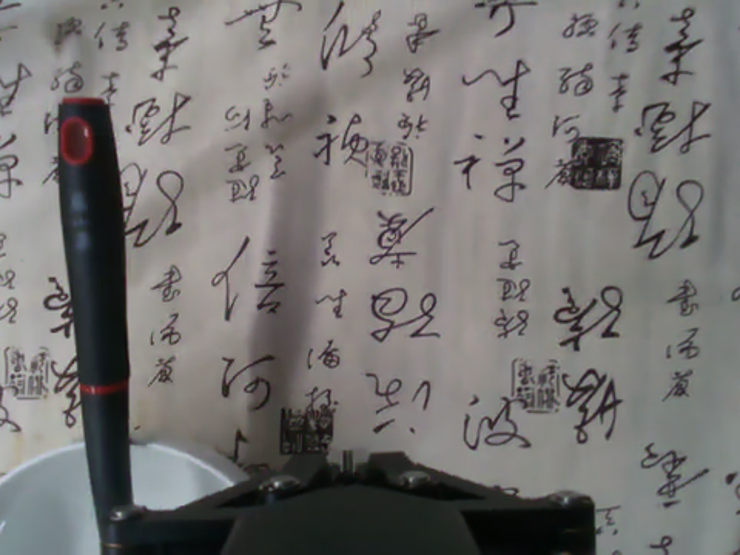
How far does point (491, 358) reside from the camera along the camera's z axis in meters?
0.418

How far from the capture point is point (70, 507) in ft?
1.255

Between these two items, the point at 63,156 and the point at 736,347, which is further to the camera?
the point at 736,347

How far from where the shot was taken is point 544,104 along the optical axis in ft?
1.363

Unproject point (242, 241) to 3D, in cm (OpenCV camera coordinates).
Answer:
(-7.7, -2.2, 41.9)

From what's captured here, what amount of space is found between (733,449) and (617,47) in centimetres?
24.6

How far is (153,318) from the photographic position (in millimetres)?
419

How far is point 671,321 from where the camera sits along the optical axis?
415mm

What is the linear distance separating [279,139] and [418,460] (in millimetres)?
209

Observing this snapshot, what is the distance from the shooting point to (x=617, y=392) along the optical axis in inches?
16.42

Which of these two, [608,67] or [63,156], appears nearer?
[63,156]

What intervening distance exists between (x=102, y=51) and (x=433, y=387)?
283 millimetres

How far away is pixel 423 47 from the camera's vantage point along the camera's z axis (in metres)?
0.412

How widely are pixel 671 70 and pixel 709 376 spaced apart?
0.597 feet

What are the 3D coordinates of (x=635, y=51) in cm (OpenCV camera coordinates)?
(15.7, -13.3, 41.4)

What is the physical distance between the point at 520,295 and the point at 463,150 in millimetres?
93

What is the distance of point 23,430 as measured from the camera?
1.389ft

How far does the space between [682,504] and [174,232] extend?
0.342 metres

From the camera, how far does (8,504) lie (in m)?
0.355

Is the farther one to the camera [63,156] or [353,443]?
[353,443]

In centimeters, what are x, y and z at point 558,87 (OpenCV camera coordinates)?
(11.2, -11.3, 41.5)
